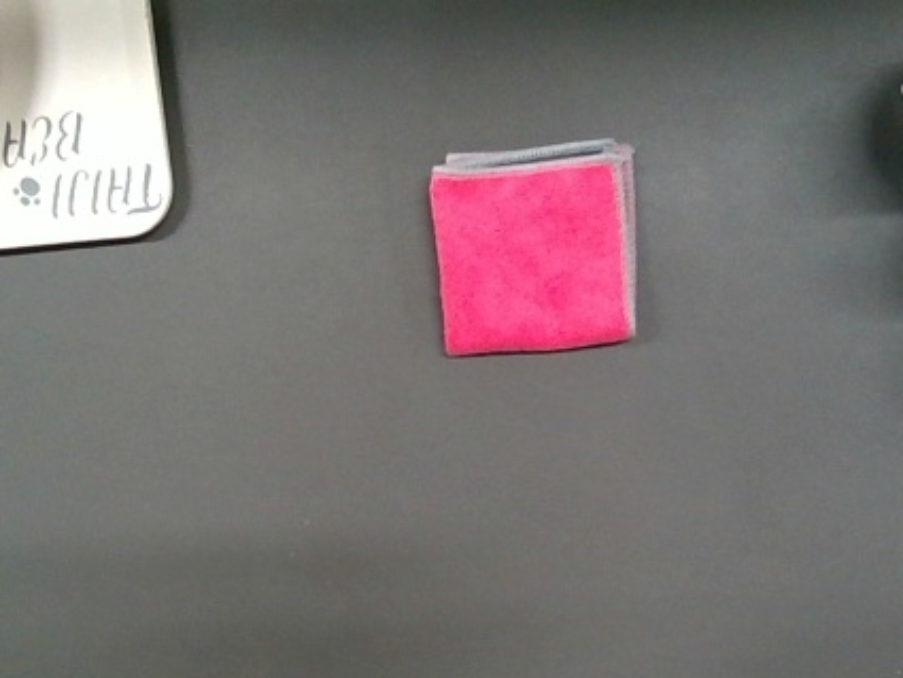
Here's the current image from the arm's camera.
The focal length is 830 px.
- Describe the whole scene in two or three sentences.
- A square of bright pink cloth with grey edging lies folded on a plain dark grey surface. At the top left is the rounded corner of a pale object with upside-down dark lettering and a small paw print. Part of a dark object shows at the right edge.
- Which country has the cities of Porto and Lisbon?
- Portugal
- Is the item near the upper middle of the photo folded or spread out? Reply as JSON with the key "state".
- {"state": "folded"}
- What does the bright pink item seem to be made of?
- It seems to be made of a soft fabric, perhaps microfibre.
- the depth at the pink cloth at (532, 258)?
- 51.1 centimeters
